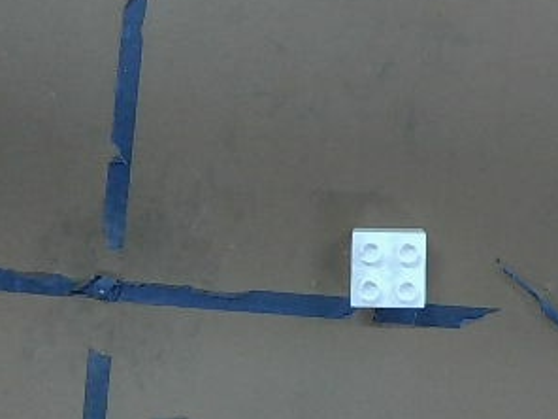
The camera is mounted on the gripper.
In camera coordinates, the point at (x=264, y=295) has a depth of 40.0 cm.
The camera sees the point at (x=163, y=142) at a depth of 40.0 cm.
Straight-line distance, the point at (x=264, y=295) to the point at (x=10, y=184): 12.4 cm.
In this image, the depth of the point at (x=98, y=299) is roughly 40.7 cm.
